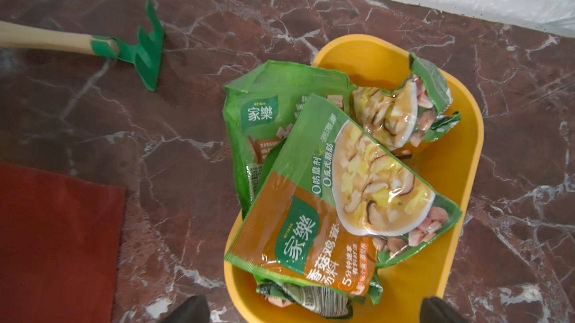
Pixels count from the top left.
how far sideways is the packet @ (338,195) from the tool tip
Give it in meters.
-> 0.018 m to the right
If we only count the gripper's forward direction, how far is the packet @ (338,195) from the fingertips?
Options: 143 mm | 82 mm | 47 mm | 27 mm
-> 82 mm
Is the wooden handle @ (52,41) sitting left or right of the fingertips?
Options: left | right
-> left
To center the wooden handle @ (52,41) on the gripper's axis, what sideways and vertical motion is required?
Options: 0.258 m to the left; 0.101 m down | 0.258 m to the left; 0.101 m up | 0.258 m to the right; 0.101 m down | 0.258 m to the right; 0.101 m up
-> 0.258 m to the left; 0.101 m up
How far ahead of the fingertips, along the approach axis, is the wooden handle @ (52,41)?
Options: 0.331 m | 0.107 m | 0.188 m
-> 0.188 m
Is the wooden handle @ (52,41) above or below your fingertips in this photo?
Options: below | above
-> above
